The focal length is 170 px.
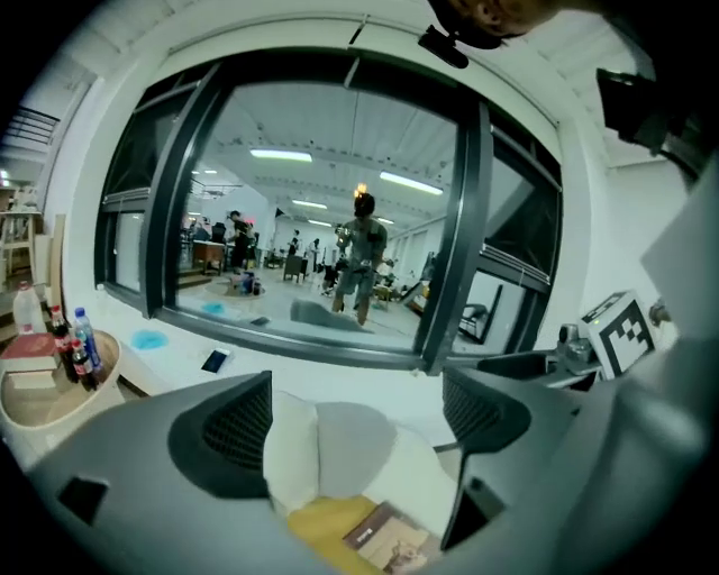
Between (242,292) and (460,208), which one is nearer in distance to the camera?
(460,208)

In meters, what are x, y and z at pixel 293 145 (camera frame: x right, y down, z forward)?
(-1.185, -2.708, 2.479)

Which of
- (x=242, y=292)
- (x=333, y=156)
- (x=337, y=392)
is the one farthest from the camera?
(x=333, y=156)

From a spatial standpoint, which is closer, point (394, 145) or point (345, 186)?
point (394, 145)

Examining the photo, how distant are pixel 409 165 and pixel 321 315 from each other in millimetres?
3066

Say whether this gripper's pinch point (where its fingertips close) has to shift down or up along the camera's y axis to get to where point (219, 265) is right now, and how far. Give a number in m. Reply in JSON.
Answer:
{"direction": "up", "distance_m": 0.633}

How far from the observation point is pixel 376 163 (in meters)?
2.737

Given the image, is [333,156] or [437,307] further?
[333,156]

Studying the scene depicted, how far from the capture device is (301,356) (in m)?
0.747

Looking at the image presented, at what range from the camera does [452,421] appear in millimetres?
67

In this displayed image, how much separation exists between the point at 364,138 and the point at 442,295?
2.749 m

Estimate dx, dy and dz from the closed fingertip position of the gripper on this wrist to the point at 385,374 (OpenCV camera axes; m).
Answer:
(0.134, 0.366, 0.671)

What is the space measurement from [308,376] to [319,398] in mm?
122

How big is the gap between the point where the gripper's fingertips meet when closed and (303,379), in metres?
0.641

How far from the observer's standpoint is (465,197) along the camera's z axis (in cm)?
72.6

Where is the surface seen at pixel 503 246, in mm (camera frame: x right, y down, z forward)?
(835, -249, 772)

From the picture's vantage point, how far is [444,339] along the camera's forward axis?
2.519ft

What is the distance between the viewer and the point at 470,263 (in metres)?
0.700

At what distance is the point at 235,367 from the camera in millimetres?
562

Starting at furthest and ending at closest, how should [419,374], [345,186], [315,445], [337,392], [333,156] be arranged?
[345,186], [333,156], [419,374], [337,392], [315,445]

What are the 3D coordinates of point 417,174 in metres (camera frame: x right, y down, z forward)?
(1.163, -2.243, 2.807)

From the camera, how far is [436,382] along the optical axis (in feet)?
2.553

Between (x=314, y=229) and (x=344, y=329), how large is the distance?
4540 mm

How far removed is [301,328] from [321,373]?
459mm

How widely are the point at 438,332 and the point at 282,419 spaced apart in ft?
2.530

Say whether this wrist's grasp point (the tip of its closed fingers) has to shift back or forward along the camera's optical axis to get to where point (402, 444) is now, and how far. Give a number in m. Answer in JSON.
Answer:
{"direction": "forward", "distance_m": 0.310}

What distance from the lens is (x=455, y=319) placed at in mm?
747
